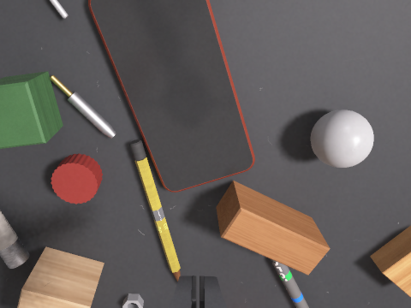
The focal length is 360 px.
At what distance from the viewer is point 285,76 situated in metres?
0.25

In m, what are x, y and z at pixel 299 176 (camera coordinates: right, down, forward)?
(0.073, 0.018, 0.283)

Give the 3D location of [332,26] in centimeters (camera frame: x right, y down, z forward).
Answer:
(8.4, -8.4, 24.0)

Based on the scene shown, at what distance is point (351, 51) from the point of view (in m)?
0.25

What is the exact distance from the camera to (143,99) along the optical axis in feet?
0.80

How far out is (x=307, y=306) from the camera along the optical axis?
328 mm

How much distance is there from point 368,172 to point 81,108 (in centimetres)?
22.1

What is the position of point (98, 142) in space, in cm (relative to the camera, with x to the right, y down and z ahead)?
(-8.0, -0.9, 26.3)

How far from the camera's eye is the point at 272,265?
1.038 ft

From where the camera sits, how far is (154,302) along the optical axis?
1.073 ft

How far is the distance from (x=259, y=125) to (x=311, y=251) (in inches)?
3.86

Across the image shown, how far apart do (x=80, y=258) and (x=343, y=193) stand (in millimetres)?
224

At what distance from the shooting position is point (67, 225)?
11.42 inches

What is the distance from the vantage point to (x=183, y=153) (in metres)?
0.26

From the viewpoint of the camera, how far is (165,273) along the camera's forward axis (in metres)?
0.31

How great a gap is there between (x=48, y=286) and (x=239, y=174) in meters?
0.17
